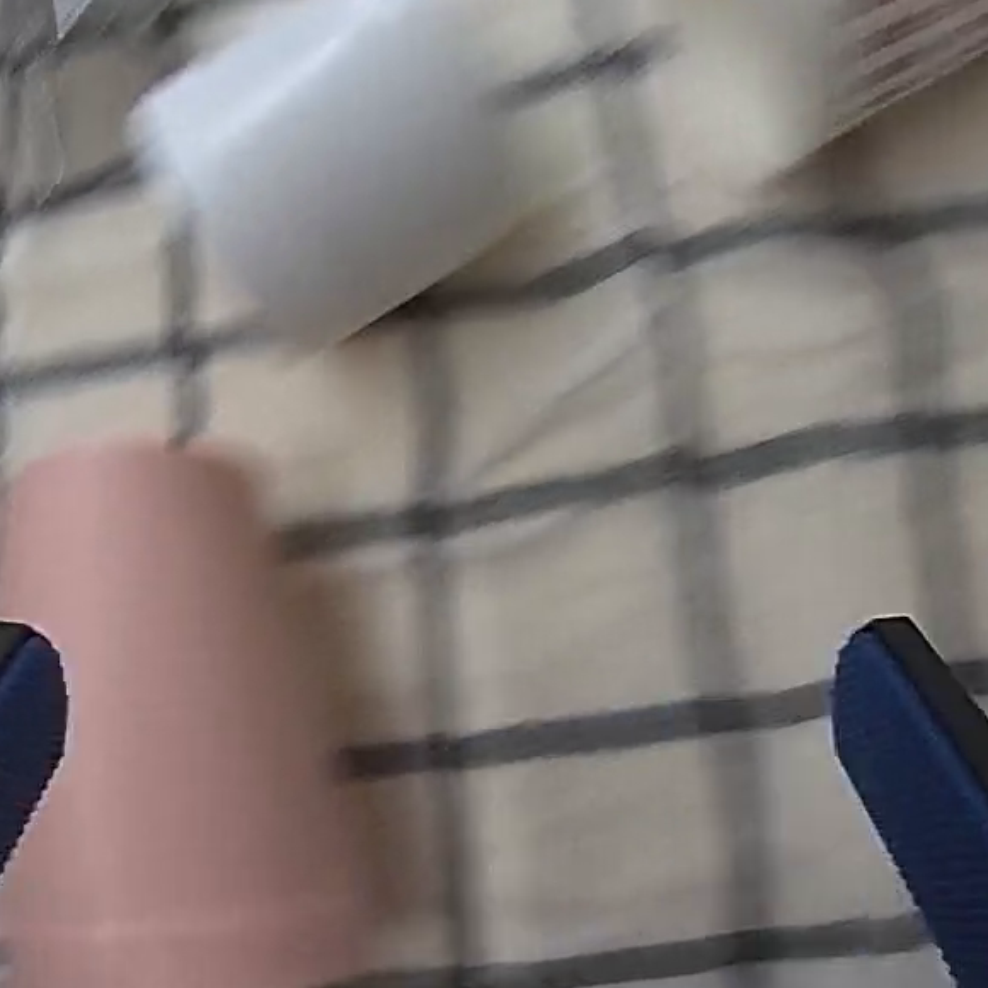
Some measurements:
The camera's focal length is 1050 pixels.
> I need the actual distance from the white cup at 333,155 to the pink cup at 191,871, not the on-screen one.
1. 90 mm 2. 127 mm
2
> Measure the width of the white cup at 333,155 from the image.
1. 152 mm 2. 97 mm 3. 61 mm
3
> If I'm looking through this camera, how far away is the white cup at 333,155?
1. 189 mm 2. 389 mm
1
